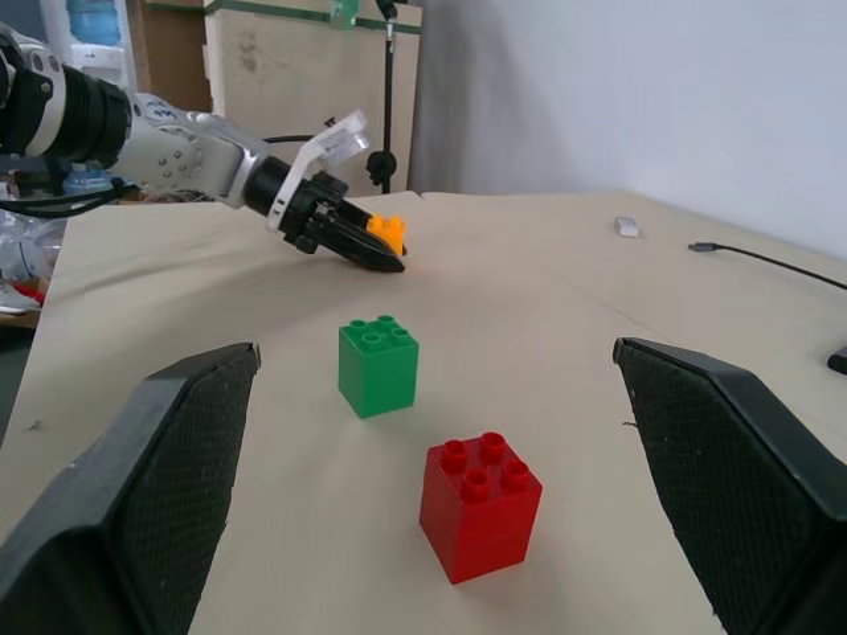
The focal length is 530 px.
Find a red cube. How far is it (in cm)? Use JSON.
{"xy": [481, 499], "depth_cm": 17.0}
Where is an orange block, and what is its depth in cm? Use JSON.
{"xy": [389, 230], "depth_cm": 45.5}
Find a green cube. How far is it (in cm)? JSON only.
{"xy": [377, 351], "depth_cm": 25.6}
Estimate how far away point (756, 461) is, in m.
0.064
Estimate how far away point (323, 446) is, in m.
0.248
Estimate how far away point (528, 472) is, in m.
0.178
